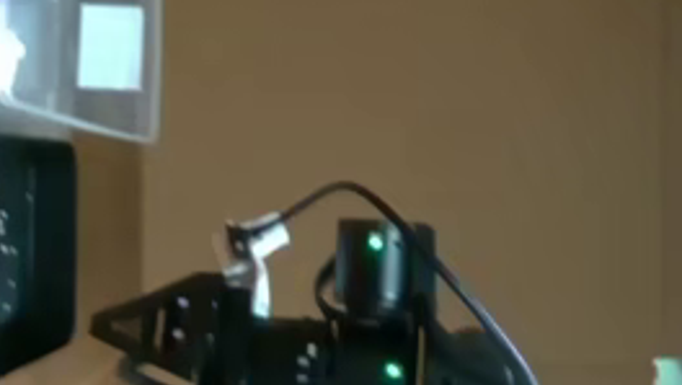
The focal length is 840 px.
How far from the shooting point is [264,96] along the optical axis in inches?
41.47

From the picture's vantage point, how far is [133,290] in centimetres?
104.8

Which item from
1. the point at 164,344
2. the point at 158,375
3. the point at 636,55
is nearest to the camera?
the point at 164,344

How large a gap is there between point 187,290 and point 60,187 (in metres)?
0.294

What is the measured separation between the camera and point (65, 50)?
2.593 feet

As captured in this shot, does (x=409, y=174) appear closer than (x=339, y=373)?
No

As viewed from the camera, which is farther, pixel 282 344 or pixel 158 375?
pixel 158 375

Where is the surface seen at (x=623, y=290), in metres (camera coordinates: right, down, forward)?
(0.343, 0.119, 1.021)

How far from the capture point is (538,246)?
102.8cm

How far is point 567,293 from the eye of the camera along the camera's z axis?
40.46 inches

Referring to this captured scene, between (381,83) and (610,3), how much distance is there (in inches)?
11.48

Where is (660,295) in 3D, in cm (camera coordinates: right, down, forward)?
(38.6, 12.5, 101.6)

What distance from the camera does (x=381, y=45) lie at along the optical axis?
3.385ft

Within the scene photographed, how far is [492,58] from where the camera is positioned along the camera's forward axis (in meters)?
1.020

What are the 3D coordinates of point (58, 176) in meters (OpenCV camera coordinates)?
(-0.257, -0.014, 0.758)

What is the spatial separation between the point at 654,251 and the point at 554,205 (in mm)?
133

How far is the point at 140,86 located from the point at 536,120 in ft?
1.586

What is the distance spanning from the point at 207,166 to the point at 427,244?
22.08 inches

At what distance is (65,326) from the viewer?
76.5 centimetres

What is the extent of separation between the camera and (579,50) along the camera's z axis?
100.9cm

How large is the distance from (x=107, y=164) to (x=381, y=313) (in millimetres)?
503

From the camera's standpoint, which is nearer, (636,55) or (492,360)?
(492,360)

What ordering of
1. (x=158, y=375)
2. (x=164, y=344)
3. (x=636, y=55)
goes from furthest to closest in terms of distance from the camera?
(x=636, y=55) > (x=158, y=375) > (x=164, y=344)
